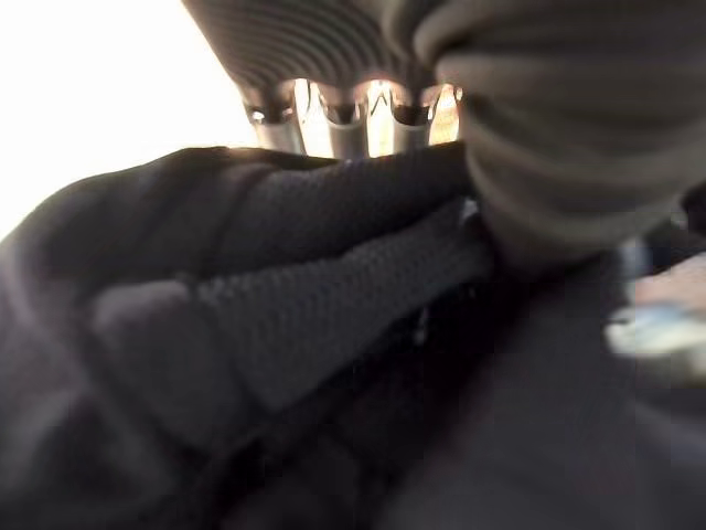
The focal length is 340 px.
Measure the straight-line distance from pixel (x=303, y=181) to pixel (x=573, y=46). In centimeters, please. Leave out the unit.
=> 4.3
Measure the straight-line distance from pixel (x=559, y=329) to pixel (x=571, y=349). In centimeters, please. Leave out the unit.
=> 0.4
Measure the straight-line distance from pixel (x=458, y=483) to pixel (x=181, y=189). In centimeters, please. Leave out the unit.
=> 7.2
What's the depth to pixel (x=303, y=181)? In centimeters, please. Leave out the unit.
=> 6.4
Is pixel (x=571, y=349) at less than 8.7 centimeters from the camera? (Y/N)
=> Y
